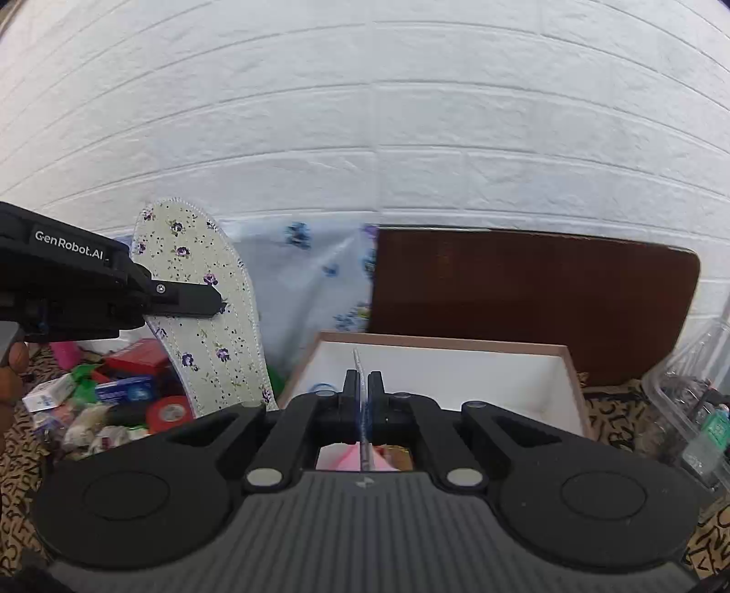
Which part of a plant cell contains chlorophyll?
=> The chloroplast
So how far away from us is the flowered insole at [221, 331] in this picture?
=> Roughly 193 millimetres from the viewpoint.
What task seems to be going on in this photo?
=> An insole-like item is being held up near an open box, seemingly to be packed or unpacked.
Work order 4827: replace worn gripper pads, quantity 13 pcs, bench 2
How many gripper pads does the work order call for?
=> 13 pcs
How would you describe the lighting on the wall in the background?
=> The white wall is brightly and fairly evenly lit.
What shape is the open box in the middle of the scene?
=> It is rectangular, with straight sides.
